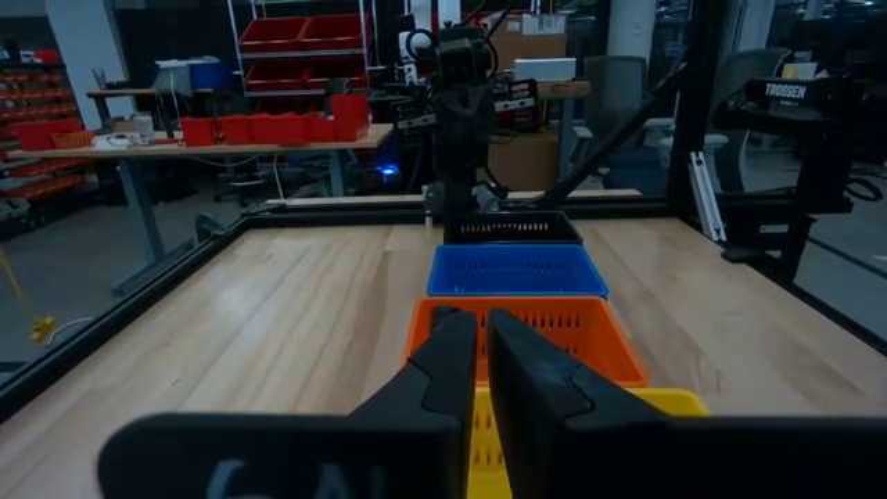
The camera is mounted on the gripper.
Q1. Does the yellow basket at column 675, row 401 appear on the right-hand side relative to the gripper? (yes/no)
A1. Yes.

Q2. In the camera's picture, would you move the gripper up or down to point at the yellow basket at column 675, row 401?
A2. Down.

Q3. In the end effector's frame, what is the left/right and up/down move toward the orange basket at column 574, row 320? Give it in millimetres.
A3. Right by 93 mm and down by 121 mm.

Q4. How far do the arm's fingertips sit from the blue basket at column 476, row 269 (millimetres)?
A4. 371 mm.

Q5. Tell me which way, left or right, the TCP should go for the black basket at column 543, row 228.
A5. Right.

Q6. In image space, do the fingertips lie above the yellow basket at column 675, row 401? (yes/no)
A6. Yes.

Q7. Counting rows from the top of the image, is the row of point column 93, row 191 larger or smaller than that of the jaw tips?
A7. Smaller.

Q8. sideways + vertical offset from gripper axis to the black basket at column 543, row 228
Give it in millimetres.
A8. Right by 101 mm and down by 96 mm.

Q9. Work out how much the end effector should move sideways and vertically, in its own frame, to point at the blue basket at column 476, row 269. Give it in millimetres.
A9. Right by 19 mm and down by 125 mm.

